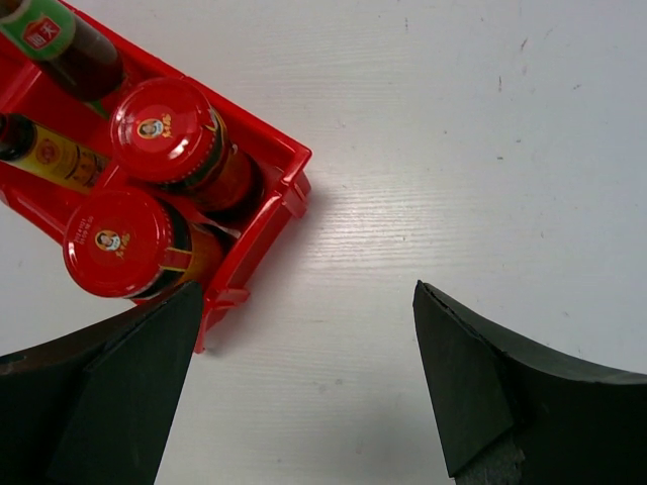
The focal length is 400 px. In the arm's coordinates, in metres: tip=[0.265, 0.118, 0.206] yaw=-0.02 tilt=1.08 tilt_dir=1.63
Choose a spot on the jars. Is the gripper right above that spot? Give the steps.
Jars: at (162, 126)
Where the gripper would land: (350, 310)
Gap right in the image ≈ -0.099 m
Gap up in the image ≈ 0.101 m
Image right, in the arm's axes = (cos(yaw), sin(yaw)) = (cos(-0.02), sin(-0.02)) = (1.000, -0.020)
Image up, in the arm's axes = (-sin(yaw), cos(yaw)) = (0.020, 1.000)
Move = gap right × image right + gap up × image up = -0.099 × (1.000, -0.020) + 0.101 × (0.020, 1.000) = (-0.097, 0.103) m
New position = tip + move = (0.265, 0.118) + (-0.097, 0.103) = (0.168, 0.221) m
Length of the move = √((-0.097)² + 0.103²) = 0.141 m
Lined up (within 0.02 m)? 0.141 ≥ 0.02, so no
